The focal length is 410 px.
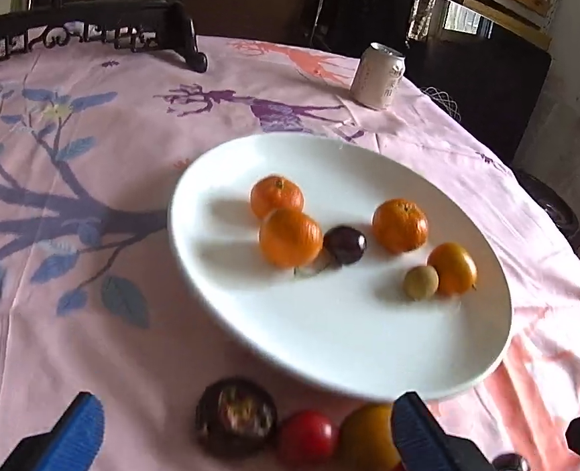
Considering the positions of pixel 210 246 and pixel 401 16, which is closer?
pixel 210 246

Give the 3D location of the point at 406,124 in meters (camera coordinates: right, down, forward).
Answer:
(0.162, -0.154, 0.540)

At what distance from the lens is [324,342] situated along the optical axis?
237 millimetres

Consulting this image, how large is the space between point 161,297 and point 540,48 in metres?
1.689

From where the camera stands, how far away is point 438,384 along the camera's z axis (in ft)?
0.716

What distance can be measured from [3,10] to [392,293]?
1275 millimetres

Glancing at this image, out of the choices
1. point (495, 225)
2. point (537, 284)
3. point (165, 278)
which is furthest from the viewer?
point (495, 225)

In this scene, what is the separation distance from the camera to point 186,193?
0.875 feet

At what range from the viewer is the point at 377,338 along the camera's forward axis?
0.824ft

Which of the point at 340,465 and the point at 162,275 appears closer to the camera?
the point at 340,465

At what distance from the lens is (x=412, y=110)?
0.621m

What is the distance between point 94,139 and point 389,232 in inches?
10.54

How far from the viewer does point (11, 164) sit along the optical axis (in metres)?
0.294

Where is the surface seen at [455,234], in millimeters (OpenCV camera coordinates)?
(145, -3, 340)

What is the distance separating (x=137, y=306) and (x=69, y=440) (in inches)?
5.86

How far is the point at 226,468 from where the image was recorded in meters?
0.170

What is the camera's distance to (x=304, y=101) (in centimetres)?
52.0

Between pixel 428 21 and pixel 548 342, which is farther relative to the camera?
pixel 428 21

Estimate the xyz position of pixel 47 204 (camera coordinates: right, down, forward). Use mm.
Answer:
(-178, -27, 267)

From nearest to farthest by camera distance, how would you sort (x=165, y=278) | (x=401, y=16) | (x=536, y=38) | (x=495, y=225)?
(x=165, y=278), (x=495, y=225), (x=401, y=16), (x=536, y=38)

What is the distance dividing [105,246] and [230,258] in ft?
0.277

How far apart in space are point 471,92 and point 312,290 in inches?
55.03

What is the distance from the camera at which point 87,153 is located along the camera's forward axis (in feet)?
1.060
